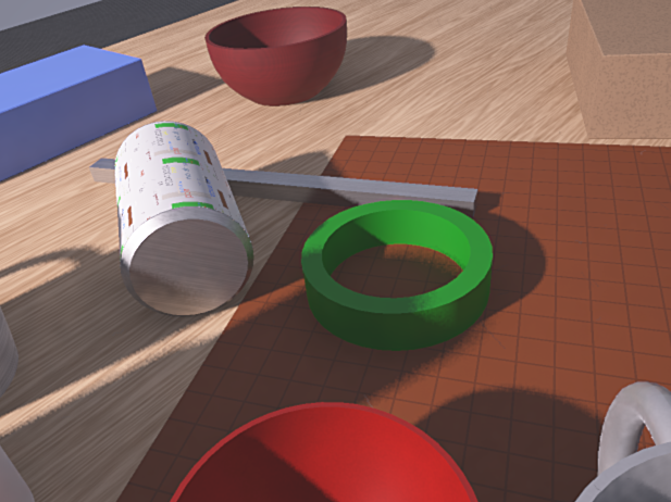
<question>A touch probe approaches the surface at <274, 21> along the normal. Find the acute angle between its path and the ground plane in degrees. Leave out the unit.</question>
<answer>4</answer>
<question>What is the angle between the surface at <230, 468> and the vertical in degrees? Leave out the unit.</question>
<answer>18</answer>
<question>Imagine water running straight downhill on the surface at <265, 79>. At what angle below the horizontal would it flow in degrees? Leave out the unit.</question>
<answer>72</answer>
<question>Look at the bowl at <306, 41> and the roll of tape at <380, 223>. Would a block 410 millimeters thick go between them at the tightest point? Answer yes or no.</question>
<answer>No</answer>
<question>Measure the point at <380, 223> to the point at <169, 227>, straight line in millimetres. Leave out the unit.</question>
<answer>122</answer>
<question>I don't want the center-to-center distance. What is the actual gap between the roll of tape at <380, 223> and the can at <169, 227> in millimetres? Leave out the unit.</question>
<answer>25</answer>
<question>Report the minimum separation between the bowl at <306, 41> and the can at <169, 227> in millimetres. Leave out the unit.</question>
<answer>133</answer>
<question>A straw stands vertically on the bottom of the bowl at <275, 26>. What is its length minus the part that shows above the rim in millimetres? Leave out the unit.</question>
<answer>58</answer>
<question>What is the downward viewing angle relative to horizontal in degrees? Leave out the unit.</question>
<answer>36</answer>
